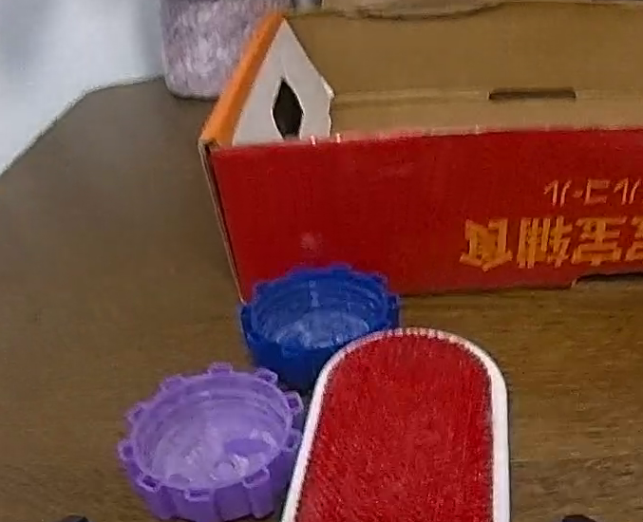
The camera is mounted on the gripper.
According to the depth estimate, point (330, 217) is 252 millimetres from the camera.
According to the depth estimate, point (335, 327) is 234 millimetres from the camera.
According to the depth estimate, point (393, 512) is 153 millimetres from the camera.
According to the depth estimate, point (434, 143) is 234 millimetres from the camera.
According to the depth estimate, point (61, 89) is 642 millimetres from the camera.
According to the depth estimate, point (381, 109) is 447 millimetres from the camera.
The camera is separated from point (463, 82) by 450 millimetres.
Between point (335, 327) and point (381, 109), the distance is 246 millimetres.
